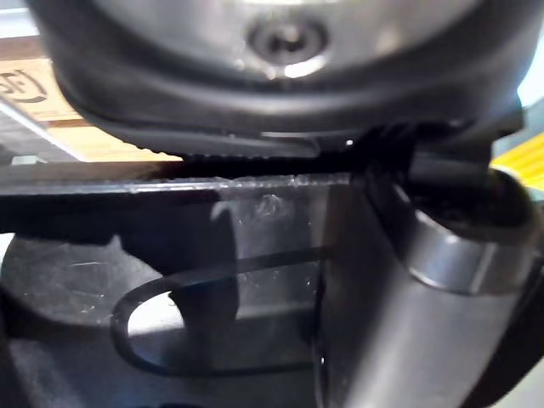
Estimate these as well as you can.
distance from camera to point <144, 282>, in millimetres? No need to be exact. -> 91
What's the camera's distance to point <359, 105>, in millimetres? No need to be exact. -> 45
Between point <62, 206> and point <523, 275>, which is nearer the lens? -> point <523, 275>
What's the camera depth reading for point <356, 261>, in millimetres? No need to be exact. -> 60
